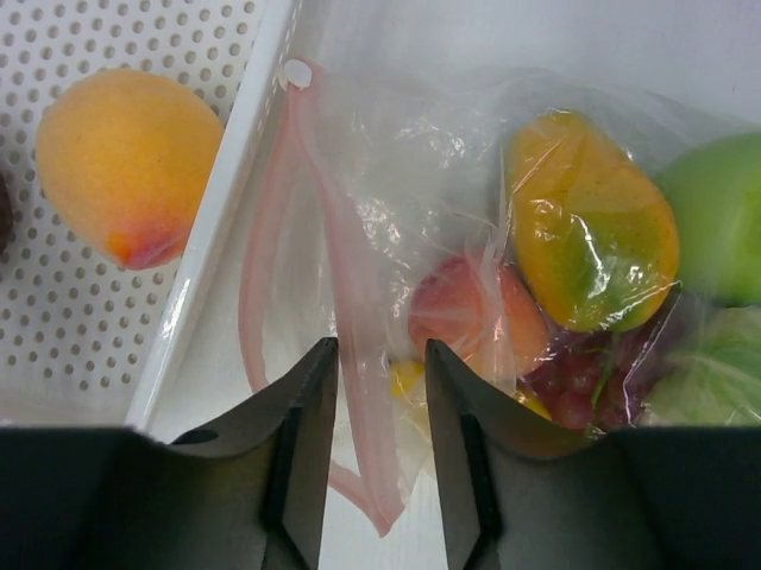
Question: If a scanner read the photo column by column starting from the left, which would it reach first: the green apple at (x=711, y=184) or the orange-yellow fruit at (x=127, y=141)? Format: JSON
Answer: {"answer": "the orange-yellow fruit"}

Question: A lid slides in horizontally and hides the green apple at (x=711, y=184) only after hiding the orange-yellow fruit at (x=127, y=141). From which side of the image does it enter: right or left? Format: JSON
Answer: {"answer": "left"}

